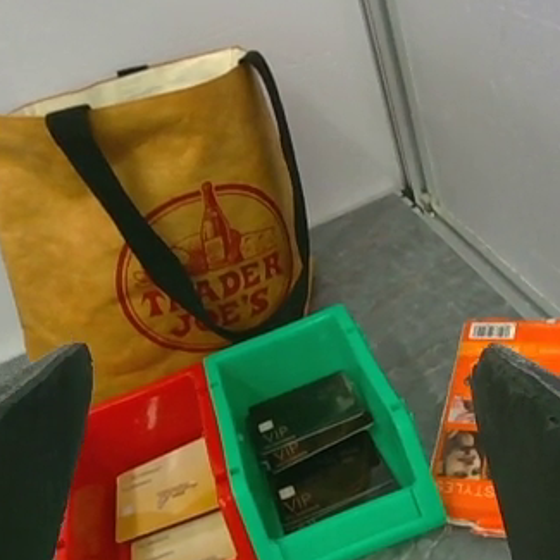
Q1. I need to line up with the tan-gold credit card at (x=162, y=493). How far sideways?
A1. Left: 9.3 centimetres.

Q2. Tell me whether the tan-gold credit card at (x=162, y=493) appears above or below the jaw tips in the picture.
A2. Below.

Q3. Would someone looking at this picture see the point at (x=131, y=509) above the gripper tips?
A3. No.

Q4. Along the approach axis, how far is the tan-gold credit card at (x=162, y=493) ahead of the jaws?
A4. 12.3 centimetres.

